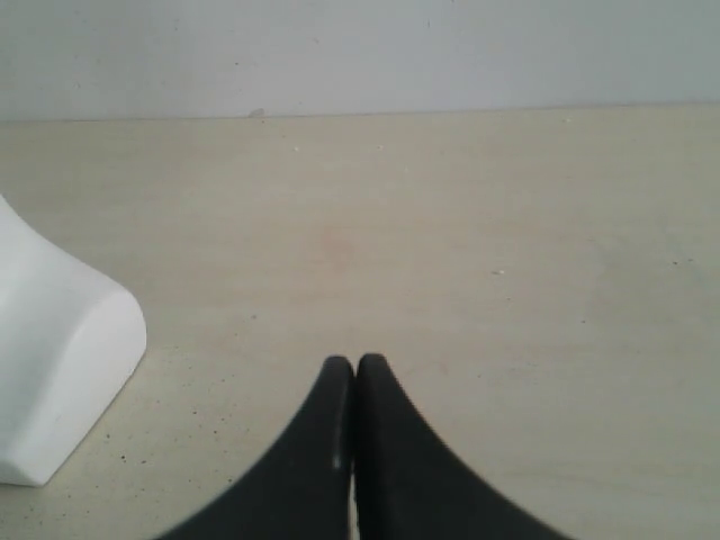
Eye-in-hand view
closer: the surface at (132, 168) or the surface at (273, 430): surface at (273, 430)
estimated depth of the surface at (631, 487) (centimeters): 26.3
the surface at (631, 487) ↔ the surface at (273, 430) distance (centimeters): 18.0
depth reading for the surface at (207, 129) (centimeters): 65.1
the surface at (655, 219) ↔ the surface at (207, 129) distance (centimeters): 47.6
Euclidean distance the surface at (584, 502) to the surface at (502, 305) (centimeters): 13.6
